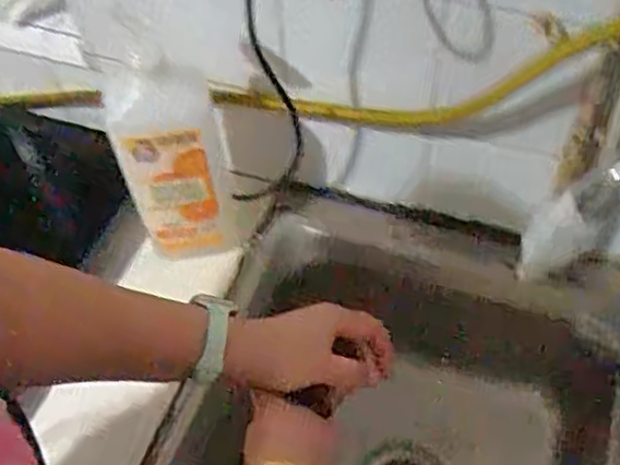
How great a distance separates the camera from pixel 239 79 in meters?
0.716

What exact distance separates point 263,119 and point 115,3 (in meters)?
0.184

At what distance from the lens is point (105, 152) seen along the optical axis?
0.882 metres

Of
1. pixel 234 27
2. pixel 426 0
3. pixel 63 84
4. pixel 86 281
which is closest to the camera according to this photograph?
pixel 86 281

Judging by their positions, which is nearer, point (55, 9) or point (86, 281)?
point (86, 281)

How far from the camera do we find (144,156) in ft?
2.174

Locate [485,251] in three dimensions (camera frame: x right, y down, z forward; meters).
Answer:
(0.199, 0.022, 0.803)

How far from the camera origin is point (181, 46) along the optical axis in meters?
0.718

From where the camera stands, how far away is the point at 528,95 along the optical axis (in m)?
0.601

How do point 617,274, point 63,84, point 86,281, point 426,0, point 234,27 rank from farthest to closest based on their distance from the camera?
point 63,84
point 617,274
point 234,27
point 426,0
point 86,281

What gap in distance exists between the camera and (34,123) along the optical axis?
0.886m

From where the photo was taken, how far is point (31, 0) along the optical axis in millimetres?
821

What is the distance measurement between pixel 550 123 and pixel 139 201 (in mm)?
406

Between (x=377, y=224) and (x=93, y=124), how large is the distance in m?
0.352

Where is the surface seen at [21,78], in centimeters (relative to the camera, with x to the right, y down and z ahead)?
(-34.1, -18.2, 85.8)

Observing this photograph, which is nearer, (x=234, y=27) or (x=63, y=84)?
(x=234, y=27)

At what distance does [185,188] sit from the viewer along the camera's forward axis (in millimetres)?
712

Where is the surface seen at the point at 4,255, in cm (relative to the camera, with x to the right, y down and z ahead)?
(-20.3, 1.6, 48.2)

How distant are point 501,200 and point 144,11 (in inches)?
16.19

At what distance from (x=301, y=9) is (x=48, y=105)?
375 millimetres

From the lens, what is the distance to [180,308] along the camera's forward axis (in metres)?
0.525

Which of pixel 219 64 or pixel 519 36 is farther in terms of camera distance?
pixel 219 64

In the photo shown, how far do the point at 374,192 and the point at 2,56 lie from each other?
0.468 meters
